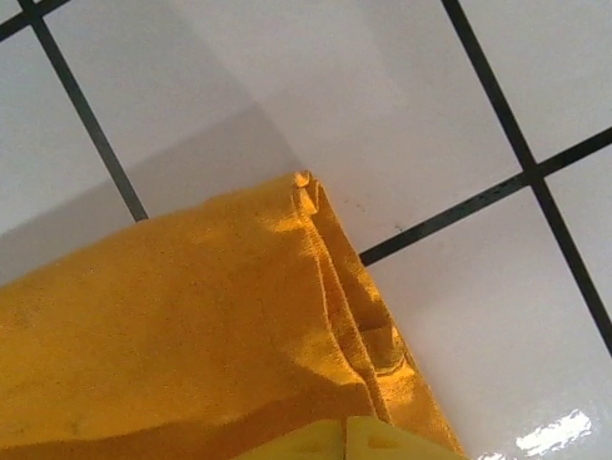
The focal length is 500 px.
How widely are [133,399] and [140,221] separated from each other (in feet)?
0.155

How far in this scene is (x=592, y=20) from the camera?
0.124m

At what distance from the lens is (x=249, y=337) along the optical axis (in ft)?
0.406

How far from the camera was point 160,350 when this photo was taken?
127 millimetres

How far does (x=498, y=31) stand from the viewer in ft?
0.417

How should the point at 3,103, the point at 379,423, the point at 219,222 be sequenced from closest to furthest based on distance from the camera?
the point at 379,423 → the point at 219,222 → the point at 3,103

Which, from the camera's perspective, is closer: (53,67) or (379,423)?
(379,423)

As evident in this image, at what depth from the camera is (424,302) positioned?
132mm

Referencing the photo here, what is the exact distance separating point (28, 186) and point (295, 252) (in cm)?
8.1

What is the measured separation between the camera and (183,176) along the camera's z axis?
0.453 ft

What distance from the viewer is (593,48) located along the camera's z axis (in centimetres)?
12.5

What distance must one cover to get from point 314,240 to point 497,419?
0.234 feet

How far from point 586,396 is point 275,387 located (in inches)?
3.33

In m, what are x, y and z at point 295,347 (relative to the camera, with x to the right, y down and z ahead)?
(-0.002, 0.029, 0.122)

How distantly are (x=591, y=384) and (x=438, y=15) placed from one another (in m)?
0.106

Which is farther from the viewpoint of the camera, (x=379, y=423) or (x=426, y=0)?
(x=426, y=0)

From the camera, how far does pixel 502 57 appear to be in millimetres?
127

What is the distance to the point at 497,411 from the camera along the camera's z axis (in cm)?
13.0

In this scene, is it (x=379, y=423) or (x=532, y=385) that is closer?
(x=379, y=423)

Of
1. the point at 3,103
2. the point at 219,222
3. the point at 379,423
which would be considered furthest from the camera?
the point at 3,103

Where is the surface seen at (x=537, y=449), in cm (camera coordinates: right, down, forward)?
(6.4, 6.1, 12.9)

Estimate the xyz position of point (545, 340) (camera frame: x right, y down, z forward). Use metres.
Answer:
(0.065, 0.030, 0.128)
